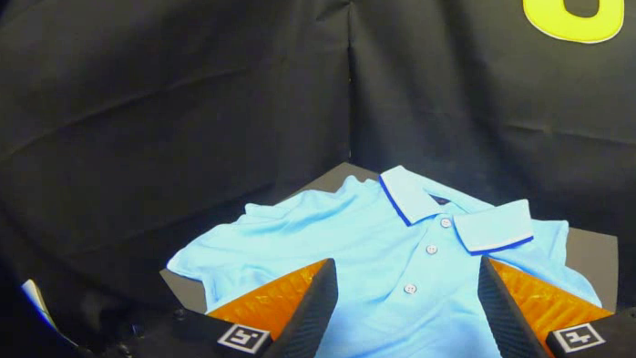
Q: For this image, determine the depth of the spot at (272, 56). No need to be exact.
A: 725 millimetres
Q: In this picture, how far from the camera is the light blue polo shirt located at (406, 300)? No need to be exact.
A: 202 millimetres
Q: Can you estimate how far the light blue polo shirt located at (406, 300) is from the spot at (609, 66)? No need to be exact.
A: 802 millimetres
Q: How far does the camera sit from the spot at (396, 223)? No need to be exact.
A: 284 millimetres
